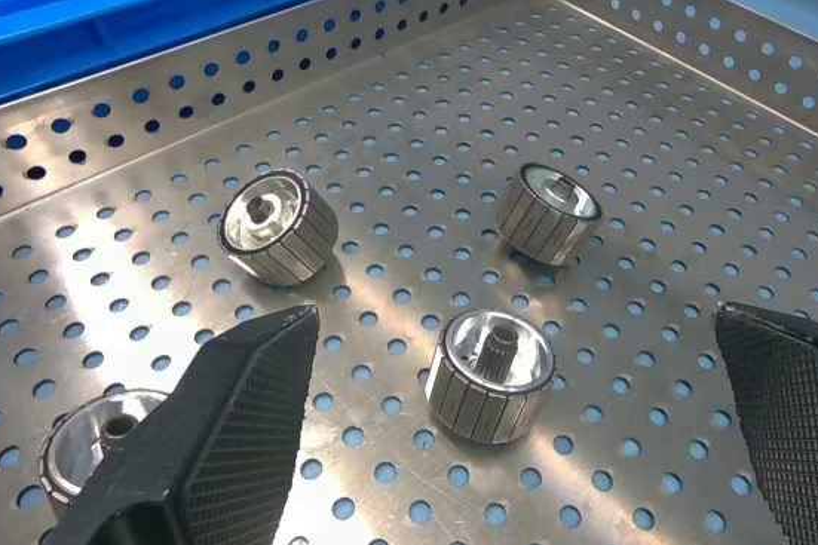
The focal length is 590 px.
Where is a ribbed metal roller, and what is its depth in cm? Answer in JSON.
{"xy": [493, 363], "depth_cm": 17.3}
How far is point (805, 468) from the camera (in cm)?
7.5
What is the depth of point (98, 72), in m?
0.24
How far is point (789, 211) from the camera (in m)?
0.28
